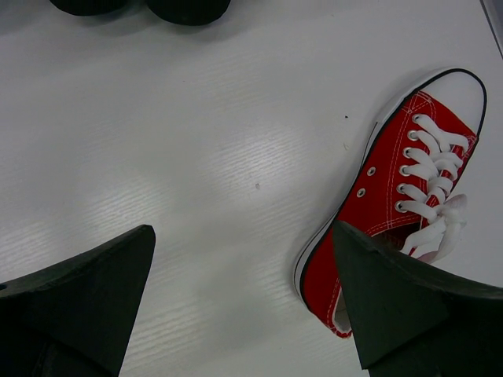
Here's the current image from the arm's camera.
Operator: To reach the red shoe near (x=423, y=140) starting at the black shoe near (x=182, y=12), which would be the wrong way to move in the image, right or left?
Robot: Left.
Operator: If a perception system reported the red shoe near (x=423, y=140)'s side relative to the gripper in the camera view with left and right swapped by a bug, which side would it report, right or left?
Robot: Left.
Operator: If a banner gradually covered the image from the top down, which of the black shoe near (x=182, y=12) or the red shoe near (x=423, y=140) would be hidden first?
Robot: The black shoe.
